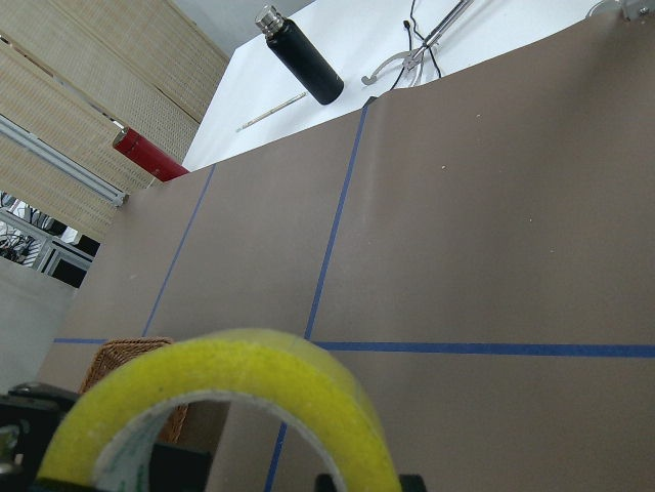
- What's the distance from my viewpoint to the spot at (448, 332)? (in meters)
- About 0.47 meters.
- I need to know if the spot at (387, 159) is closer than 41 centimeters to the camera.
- No.
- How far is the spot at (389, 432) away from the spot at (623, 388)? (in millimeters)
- About 208 millimeters.
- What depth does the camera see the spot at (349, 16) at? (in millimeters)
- About 1188 millimeters.
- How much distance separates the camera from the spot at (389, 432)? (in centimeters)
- About 46 centimeters.
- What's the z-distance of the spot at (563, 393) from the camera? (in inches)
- About 15 inches.
